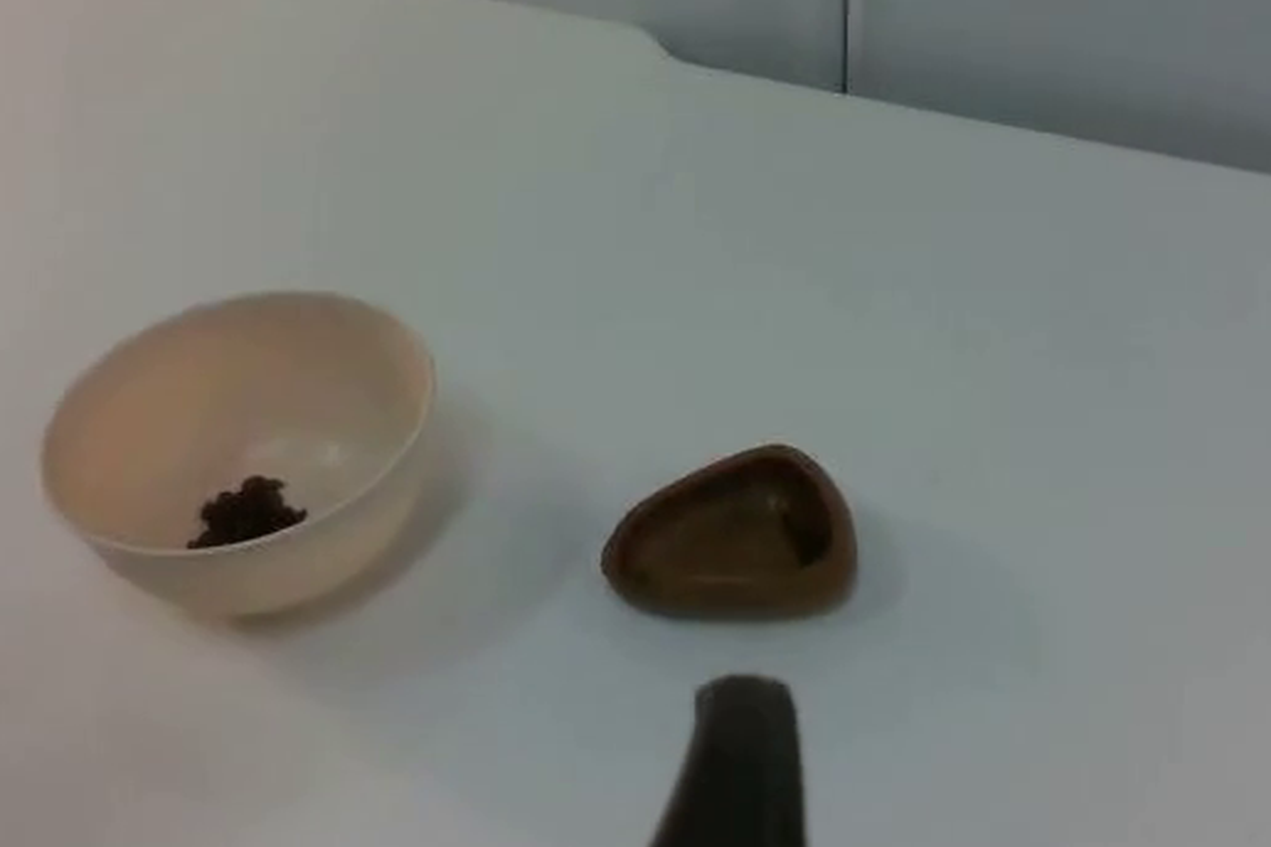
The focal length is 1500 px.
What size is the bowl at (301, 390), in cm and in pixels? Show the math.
Physical span ≈ 13.9 cm
Edges: (43, 455), (422, 455)
Span in pixels = 422 − 43 = 379 px
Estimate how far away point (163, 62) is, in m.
0.926
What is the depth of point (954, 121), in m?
0.813
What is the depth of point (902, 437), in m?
0.625
